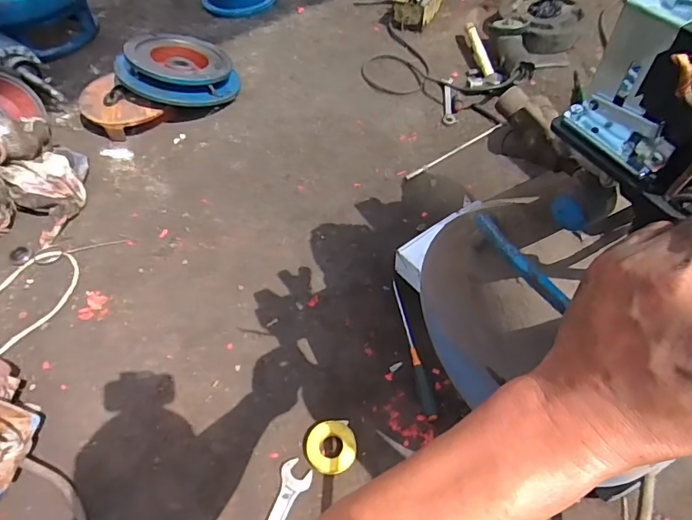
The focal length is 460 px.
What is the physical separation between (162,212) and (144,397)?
0.426m

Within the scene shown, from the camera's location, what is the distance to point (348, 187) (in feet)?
3.476

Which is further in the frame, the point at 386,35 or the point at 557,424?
the point at 386,35

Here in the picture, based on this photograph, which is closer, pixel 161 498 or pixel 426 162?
pixel 161 498

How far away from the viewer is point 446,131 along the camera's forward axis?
116.4 centimetres

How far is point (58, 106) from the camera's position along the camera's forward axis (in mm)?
1292

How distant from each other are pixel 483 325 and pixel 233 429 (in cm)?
47.3

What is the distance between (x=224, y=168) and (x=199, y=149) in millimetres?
115

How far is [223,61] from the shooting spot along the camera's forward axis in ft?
4.140

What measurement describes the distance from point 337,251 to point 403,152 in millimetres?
349

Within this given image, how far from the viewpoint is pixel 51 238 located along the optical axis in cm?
97.6

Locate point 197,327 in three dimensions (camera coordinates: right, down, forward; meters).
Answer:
(-0.265, 0.121, 0.833)

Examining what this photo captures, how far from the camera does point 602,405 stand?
0.680 ft

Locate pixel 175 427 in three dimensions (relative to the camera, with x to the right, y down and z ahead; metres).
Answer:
(-0.269, 0.264, 0.733)

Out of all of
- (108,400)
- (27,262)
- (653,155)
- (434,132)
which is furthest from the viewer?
(434,132)

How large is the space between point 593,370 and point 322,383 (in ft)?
1.963

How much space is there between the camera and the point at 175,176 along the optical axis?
3.573ft

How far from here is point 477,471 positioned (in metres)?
0.220

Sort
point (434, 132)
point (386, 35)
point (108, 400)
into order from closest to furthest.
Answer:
point (108, 400) < point (434, 132) < point (386, 35)

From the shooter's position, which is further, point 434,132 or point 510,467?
point 434,132

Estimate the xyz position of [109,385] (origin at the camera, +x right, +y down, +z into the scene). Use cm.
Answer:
(-39.0, 20.6, 76.6)

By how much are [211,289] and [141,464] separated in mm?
314

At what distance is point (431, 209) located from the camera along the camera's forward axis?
3.309 ft
